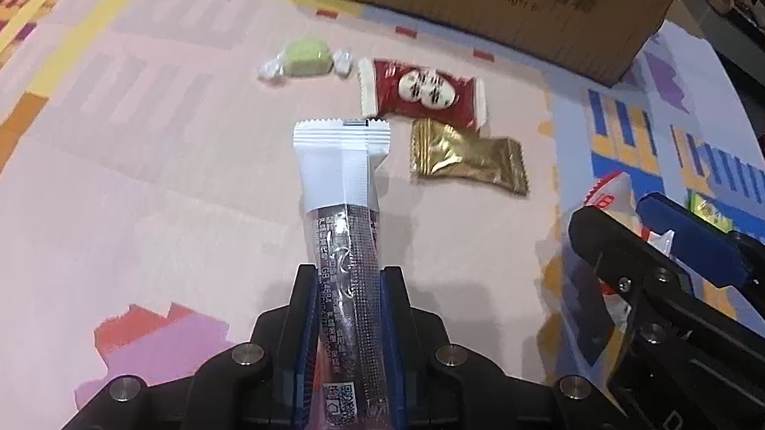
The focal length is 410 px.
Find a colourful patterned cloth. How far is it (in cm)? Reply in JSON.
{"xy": [60, 177], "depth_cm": 16.2}
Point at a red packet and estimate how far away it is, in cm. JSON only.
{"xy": [392, 87], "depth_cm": 18.7}
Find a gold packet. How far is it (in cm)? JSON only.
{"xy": [443, 150], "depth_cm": 18.1}
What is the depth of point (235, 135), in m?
0.184
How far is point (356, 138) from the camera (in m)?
0.133
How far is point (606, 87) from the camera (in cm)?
23.7
